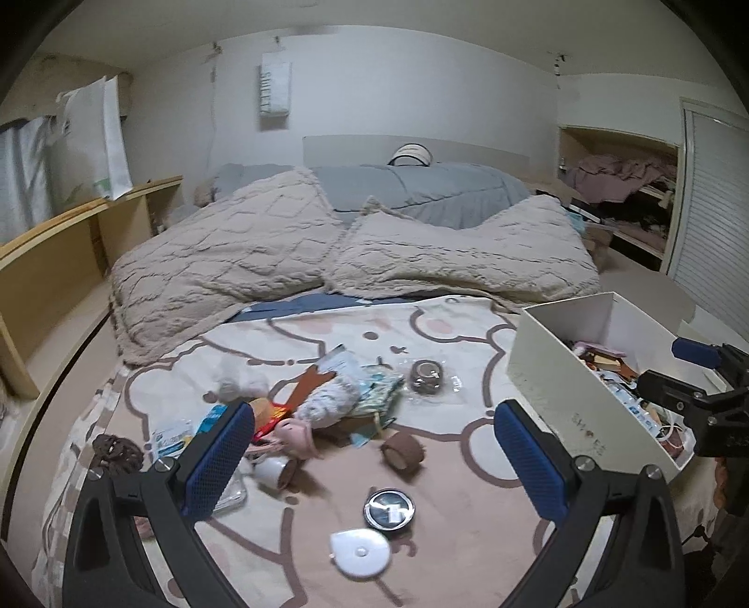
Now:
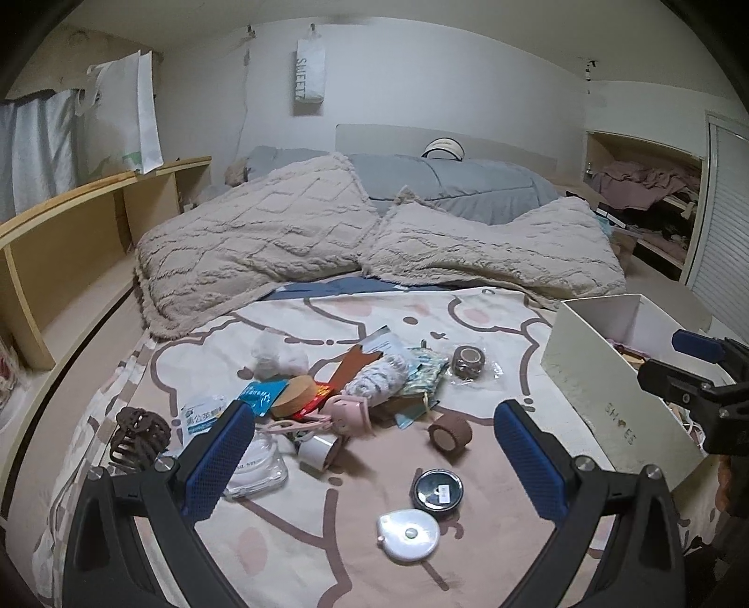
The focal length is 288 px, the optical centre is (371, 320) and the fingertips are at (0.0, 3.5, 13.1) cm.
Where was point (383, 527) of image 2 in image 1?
[335, 545]
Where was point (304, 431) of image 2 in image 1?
[260, 454]
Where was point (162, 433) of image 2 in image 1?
[134, 457]
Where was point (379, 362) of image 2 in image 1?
[329, 384]
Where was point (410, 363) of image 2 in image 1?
[363, 382]
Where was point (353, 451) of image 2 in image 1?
[308, 470]
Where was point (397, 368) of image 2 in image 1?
[345, 389]
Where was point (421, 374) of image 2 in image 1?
[373, 393]
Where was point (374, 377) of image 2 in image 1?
[323, 399]
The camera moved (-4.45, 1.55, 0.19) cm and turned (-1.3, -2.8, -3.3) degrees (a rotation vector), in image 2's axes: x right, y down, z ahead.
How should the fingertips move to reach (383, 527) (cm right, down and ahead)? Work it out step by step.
Match in image 1: (335, 545)
Lens distortion: too large to triangulate
Depth by eye ≈ 20.3 cm
Right of the camera ≈ 1.0 cm
Down from the camera ≈ 17.9 cm
From the fingertips = (right, down, depth) − fingertips = (1.0, 17.9, 20.3) − (0.0, 3.5, 13.1) = (1.0, 14.4, 7.2) cm
Is that point where the fingertips would close? no
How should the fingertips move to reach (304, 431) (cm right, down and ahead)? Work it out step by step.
Match in image 1: (260, 454)
Lens distortion: too large to triangulate
Depth by eye ≈ 26.2 cm
Right of the camera ≈ -6.5 cm
Down from the camera ≈ 10.9 cm
From the fingertips = (right, down, depth) − fingertips = (-6.5, 10.9, 26.2) − (0.0, 3.5, 13.1) = (-6.5, 7.4, 13.1) cm
Is that point where the fingertips would close? no
